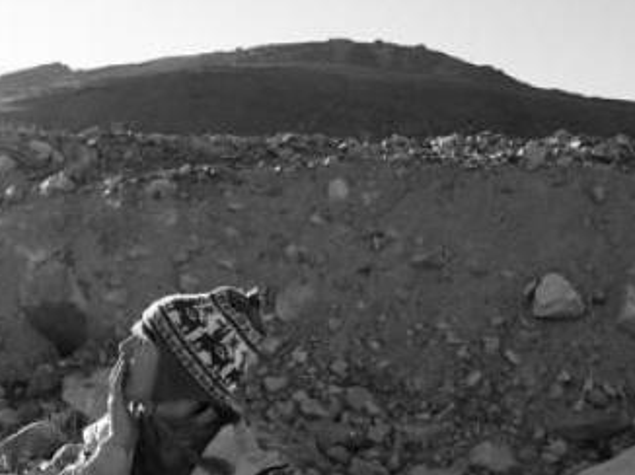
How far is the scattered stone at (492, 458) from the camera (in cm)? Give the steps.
Edges: (469, 454), (516, 460)
Physical size ~ 30.1 cm
Size in pixels = sqrt((516 - 469)**2 + (460 - 454)**2) = 47 px
Focal length ~ 1250 px
Depth = focal length * physical size / size in pixels = 1250 * 30.1 / 47 = 800.5 cm
